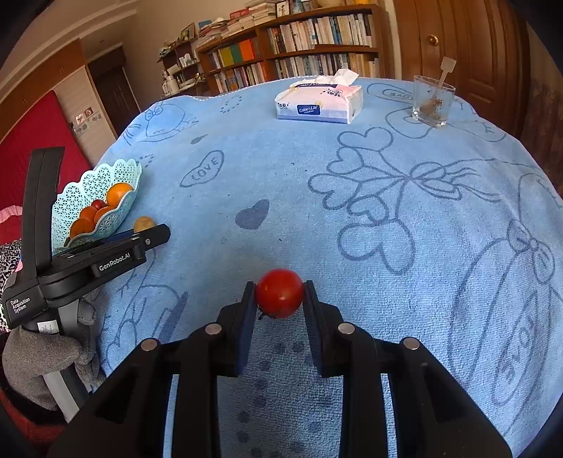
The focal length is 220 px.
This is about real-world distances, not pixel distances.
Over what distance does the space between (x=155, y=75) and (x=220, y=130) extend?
12.647 feet

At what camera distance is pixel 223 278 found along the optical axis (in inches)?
6.26

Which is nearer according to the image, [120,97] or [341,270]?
[341,270]

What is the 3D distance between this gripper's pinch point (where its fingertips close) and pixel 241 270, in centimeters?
4.4

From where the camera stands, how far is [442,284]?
0.116m

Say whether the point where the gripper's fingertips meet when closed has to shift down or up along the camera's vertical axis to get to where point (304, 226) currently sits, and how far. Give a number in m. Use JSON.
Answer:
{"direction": "up", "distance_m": 0.041}

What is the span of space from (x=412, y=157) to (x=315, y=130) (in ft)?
0.449

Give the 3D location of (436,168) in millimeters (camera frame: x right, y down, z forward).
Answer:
(173, -70, 186)

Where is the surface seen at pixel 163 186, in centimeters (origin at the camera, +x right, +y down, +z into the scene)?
(-16.6, -6.6, 27.4)

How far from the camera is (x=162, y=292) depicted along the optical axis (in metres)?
0.160

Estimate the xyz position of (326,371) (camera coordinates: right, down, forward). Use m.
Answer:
(0.016, 0.048, 0.063)

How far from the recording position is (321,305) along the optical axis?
0.095 meters

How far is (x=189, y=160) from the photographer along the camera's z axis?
0.995 feet

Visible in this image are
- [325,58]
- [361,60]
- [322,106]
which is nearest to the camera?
[322,106]

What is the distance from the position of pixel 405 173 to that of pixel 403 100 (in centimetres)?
25.8

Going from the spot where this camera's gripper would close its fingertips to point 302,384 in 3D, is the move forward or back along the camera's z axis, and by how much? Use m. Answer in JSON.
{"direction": "back", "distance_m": 0.030}

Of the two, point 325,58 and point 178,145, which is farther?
point 325,58

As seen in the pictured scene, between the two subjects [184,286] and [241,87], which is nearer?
[184,286]

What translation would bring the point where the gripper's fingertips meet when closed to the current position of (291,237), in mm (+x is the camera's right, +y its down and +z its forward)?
(8, -32, 42)

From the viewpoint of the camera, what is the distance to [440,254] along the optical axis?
0.129 meters

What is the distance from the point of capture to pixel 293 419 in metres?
0.084

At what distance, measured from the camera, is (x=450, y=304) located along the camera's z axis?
105mm

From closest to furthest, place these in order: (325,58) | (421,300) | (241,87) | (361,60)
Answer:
1. (421,300)
2. (361,60)
3. (325,58)
4. (241,87)

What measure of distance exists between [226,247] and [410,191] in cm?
17.4

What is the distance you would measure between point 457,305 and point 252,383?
0.140 m

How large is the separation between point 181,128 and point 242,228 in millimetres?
406

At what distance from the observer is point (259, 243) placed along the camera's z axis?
0.174 m
